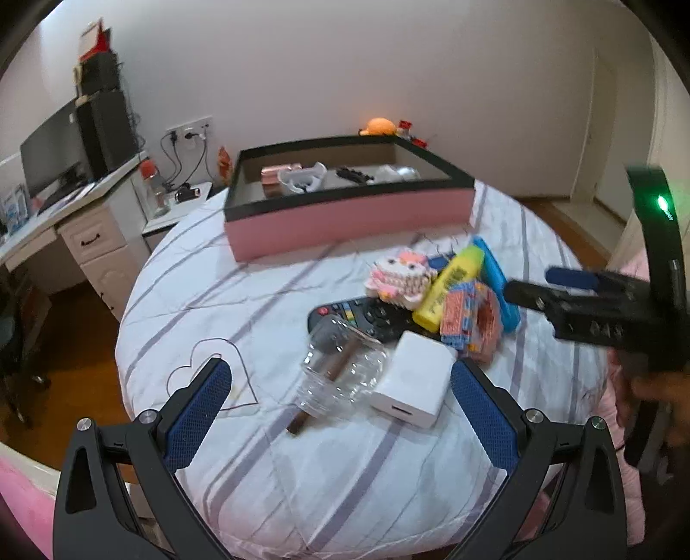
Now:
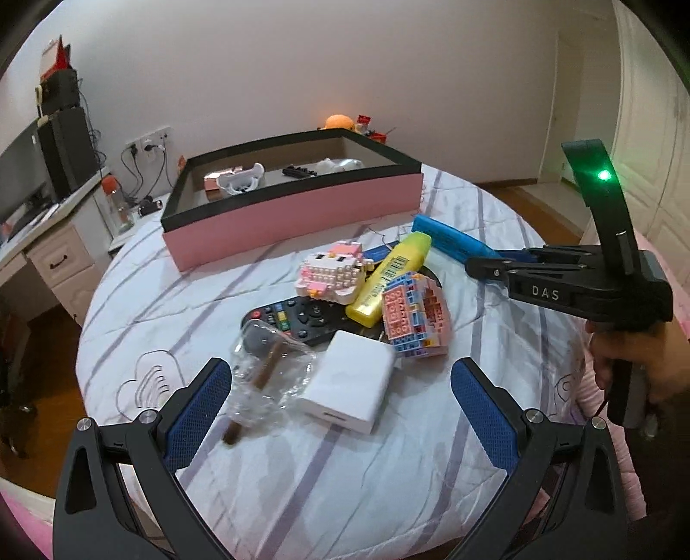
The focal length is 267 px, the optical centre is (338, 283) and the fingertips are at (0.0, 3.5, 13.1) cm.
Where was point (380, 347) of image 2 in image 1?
[444, 350]
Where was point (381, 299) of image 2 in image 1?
[444, 305]
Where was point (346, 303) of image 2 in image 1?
[412, 308]
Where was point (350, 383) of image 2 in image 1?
[416, 381]
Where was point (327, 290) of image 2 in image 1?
[397, 294]
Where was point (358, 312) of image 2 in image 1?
[423, 317]
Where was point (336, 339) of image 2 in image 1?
[404, 339]
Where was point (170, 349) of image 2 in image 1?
[230, 338]
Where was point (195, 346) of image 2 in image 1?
[256, 337]
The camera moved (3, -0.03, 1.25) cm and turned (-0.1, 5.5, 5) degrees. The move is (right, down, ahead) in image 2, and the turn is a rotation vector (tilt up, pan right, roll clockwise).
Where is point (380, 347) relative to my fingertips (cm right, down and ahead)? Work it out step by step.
Match in image 1: (444, 350)
Lens distortion: too large to triangulate
Estimated depth: about 14.2 cm
Right of the camera = (x - centre x) * depth / focal length = (380 - 338) * 14.2 / 267 = 2.2 cm
Down from the camera = (y - centre y) * depth / focal length = (347 - 283) * 14.2 / 267 = 3.4 cm
From the fingertips = (right, down, depth) - fingertips = (2.2, 3.4, 14.2) - (0.0, 3.5, 13.1) = (2.2, -0.1, 1.1) cm
Would closing now pinch that exact spot? maybe
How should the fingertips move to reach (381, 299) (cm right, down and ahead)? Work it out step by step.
Match in image 1: (444, 305)
Lens distortion: too large to triangulate
Estimated depth: about 15.6 cm
Right of the camera = (x - centre x) * depth / focal length = (381 - 338) * 15.6 / 267 = 2.5 cm
Down from the camera = (y - centre y) * depth / focal length = (299 - 283) * 15.6 / 267 = 0.9 cm
From the fingertips = (right, down, depth) - fingertips = (2.5, 0.9, 15.6) - (0.0, 3.5, 13.1) = (2.5, -2.6, 2.5) cm
Would closing now pinch that exact spot? no
